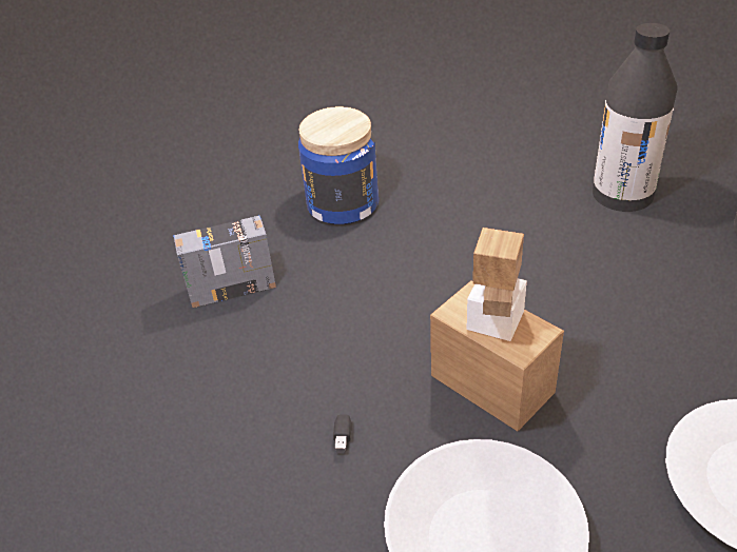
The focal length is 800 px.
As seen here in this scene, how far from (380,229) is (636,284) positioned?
0.873 ft

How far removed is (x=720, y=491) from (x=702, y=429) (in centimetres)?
5.1

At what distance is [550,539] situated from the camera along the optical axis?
0.573 metres

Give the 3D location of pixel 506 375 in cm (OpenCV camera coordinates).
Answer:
(10.7, 7.7, 62.1)

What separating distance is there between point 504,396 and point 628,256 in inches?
9.86

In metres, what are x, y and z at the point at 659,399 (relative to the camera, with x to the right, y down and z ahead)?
(0.241, 0.103, 0.668)

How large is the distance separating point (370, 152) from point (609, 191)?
25.6cm

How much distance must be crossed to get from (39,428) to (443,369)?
35.0cm

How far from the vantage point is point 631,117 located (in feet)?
2.564

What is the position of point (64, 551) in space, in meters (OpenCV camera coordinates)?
(-0.227, 0.206, 0.598)

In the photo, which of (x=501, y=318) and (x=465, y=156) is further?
(x=465, y=156)

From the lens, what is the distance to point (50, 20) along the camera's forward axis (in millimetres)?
1322

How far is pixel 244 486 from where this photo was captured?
24.83 inches

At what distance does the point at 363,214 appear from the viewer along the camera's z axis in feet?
2.825

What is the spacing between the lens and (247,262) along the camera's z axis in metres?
0.769

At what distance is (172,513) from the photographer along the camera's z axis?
2.023ft

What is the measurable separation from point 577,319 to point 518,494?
0.664 feet

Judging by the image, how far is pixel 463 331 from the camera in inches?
24.98

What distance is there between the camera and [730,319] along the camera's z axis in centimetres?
73.0
